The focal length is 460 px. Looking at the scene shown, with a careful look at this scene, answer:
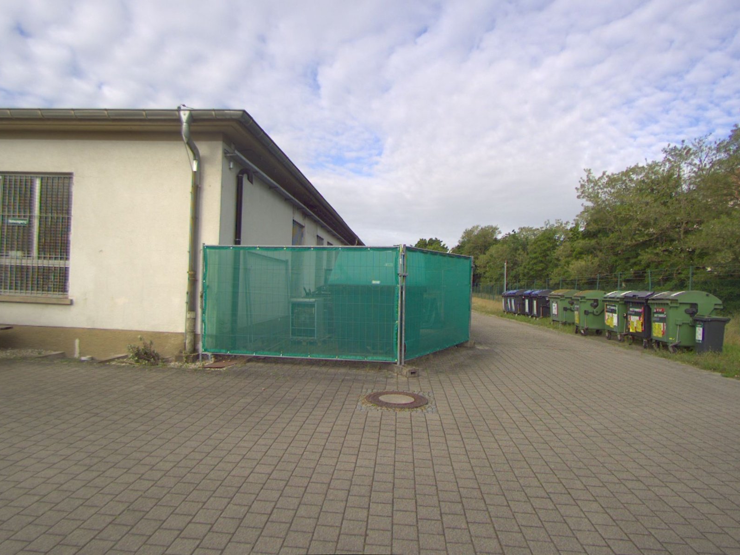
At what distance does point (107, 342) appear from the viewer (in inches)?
317

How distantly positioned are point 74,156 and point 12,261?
2284 millimetres

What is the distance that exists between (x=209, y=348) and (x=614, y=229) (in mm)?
48393

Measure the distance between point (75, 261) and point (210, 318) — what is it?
8.99 feet

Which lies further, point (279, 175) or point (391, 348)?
point (279, 175)

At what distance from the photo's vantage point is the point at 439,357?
28.5ft

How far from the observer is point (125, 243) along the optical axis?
316 inches

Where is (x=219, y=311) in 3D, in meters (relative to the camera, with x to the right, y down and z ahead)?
(-2.70, 0.58, 8.07)

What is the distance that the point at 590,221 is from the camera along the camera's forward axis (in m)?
50.5

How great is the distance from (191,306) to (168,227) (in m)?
1.42

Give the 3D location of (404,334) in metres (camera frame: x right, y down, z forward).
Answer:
(0.57, 0.92, 7.64)

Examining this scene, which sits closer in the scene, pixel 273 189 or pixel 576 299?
pixel 273 189

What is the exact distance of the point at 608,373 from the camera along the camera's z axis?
7790 mm

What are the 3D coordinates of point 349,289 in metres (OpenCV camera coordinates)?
(-0.35, 0.19, 7.66)

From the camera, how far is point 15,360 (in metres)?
7.11

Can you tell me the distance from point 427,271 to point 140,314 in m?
5.24

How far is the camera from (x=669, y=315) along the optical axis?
10595 millimetres

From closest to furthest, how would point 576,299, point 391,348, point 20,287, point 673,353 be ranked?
point 391,348 < point 20,287 < point 673,353 < point 576,299

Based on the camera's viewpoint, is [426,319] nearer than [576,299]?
Yes

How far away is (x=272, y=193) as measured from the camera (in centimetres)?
1148

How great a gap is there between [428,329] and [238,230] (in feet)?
13.9

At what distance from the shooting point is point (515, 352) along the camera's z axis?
383 inches

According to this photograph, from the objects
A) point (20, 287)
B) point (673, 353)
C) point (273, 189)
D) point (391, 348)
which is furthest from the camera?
point (273, 189)
